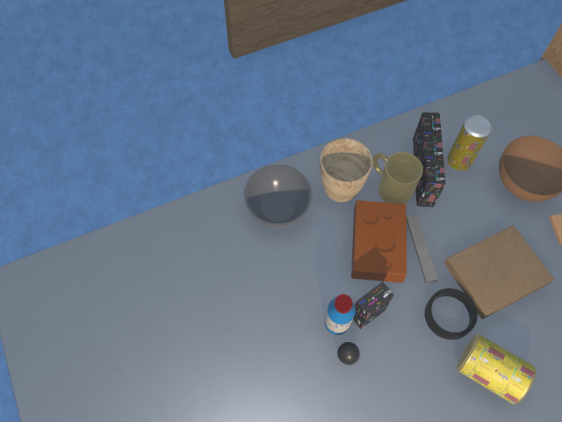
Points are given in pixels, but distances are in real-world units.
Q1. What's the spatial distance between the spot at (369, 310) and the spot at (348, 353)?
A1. Approximately 8.8cm

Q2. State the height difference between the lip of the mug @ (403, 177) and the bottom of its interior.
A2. Approximately 8.5cm

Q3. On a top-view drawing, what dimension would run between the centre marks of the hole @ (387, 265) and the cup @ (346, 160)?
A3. Approximately 20.3cm

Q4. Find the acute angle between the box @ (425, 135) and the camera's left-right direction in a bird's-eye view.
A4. Approximately 87 degrees

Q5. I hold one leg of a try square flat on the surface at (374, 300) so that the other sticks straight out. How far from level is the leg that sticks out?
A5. Approximately 90 degrees

